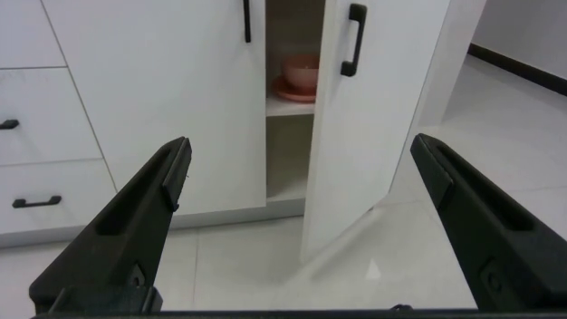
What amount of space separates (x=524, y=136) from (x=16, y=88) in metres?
2.014

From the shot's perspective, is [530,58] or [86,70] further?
[530,58]

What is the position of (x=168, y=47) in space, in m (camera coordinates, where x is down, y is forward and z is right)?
(-0.228, 0.609, -0.233)

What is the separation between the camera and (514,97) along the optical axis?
6.141 feet

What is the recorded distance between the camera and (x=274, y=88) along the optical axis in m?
0.824

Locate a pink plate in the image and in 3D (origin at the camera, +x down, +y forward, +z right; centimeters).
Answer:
[287,91], at (-18.0, 80.1, 1.2)

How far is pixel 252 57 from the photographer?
2.129 ft

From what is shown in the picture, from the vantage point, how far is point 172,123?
0.699 metres

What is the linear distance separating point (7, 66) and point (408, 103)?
86.4 centimetres

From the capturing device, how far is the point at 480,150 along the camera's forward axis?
1416 millimetres

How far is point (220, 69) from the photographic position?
65.1 cm

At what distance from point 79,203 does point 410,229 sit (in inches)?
38.74

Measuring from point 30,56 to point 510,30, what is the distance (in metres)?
2.680

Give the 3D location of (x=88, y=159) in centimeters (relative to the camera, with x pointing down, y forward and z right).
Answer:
(-0.1, 71.4, -46.8)

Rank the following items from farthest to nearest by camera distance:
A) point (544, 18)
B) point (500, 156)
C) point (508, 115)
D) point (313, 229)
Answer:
point (544, 18)
point (508, 115)
point (500, 156)
point (313, 229)

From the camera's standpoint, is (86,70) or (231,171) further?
(231,171)

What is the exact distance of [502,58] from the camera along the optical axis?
220.1cm

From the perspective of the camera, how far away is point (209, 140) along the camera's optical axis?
742 mm
